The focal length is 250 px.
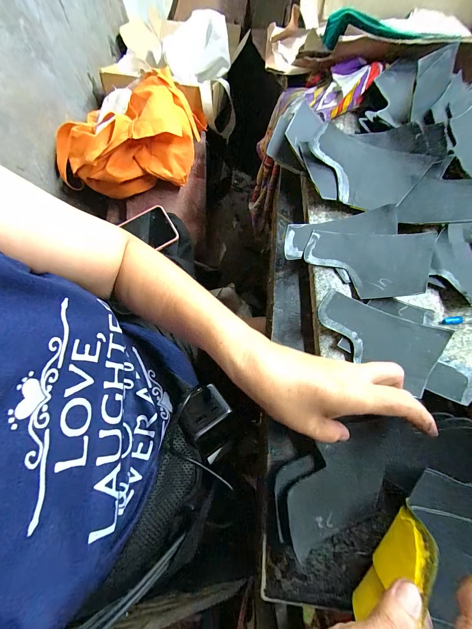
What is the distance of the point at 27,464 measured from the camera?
0.483 ft

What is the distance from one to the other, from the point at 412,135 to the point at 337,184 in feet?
0.317

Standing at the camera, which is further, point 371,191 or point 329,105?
point 329,105

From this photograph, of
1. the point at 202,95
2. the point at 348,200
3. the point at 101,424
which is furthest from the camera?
the point at 202,95

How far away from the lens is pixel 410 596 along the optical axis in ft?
0.532

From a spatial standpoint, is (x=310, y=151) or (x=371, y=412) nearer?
(x=371, y=412)

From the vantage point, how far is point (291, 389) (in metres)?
0.187

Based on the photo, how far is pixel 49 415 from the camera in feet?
0.543

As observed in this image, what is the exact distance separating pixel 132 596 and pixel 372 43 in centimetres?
67.7

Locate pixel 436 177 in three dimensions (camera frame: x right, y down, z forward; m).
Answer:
(0.229, -0.157, 0.285)

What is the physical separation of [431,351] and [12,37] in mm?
819

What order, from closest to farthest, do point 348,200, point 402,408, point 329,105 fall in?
point 402,408 → point 348,200 → point 329,105

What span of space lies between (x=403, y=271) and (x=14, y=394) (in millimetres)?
347

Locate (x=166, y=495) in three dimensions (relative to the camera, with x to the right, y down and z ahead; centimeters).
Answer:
(-7.3, 18.9, 26.2)

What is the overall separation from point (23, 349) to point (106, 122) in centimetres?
50.8

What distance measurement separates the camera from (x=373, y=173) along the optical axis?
29.9 centimetres

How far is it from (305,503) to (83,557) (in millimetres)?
172

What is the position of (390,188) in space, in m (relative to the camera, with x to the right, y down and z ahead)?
(0.181, -0.148, 0.293)

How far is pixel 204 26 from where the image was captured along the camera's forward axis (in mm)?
666

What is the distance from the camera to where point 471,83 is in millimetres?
324

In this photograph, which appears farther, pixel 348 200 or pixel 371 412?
pixel 348 200

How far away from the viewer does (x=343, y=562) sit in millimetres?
227

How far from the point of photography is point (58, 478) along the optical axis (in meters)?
0.161
